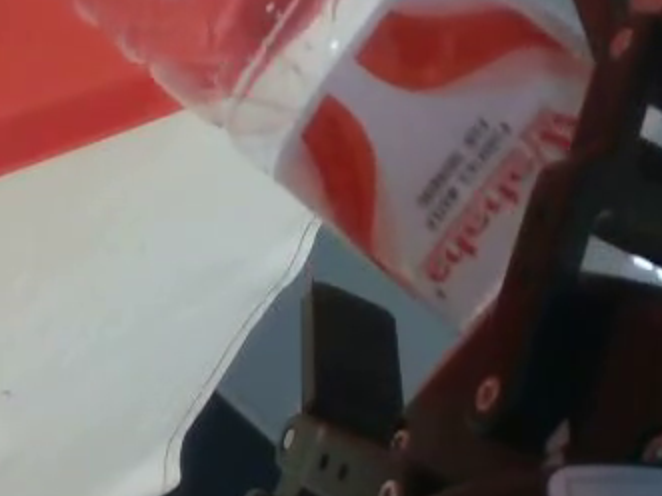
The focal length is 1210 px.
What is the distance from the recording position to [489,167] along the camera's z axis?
21.2 cm

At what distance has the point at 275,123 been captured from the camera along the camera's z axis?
0.229 m

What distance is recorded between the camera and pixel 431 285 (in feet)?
0.736

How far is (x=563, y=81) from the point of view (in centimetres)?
21.1

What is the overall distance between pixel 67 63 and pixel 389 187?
0.181m

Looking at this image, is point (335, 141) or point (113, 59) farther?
point (113, 59)

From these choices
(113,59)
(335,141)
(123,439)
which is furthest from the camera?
(123,439)

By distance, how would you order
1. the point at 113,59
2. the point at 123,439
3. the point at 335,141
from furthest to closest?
the point at 123,439 > the point at 113,59 > the point at 335,141

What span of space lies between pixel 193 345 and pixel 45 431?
13.3 centimetres

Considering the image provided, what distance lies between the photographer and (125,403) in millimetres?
691

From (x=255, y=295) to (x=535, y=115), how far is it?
1.825 feet

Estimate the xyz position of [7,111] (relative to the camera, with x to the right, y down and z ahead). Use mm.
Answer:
(-95, -40, 360)

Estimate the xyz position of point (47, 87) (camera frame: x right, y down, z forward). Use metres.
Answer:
(-0.086, -0.049, 0.371)

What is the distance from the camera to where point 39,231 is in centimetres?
44.8

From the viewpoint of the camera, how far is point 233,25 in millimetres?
227

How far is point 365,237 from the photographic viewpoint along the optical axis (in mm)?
229

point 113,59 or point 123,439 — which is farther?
point 123,439

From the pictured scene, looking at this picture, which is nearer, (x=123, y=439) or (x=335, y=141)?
(x=335, y=141)

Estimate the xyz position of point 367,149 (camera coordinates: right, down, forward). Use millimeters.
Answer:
(7, -18, 221)

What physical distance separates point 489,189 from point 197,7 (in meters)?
0.065

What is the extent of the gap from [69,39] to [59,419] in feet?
0.973

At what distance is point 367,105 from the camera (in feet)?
0.719

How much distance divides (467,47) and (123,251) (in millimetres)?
337
